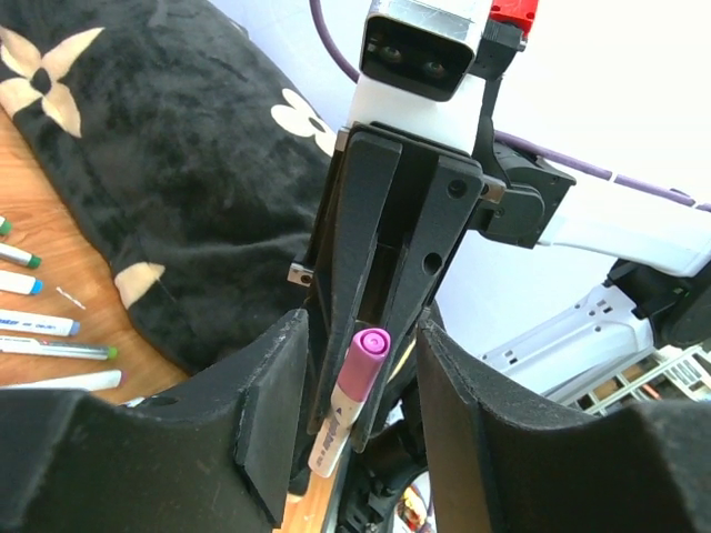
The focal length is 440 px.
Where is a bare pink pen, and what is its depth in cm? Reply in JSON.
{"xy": [369, 349], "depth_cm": 13.5}
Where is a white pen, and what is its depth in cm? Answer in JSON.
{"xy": [104, 380], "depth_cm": 31.1}
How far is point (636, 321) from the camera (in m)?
0.402
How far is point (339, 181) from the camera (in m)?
0.189
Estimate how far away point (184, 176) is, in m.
0.378
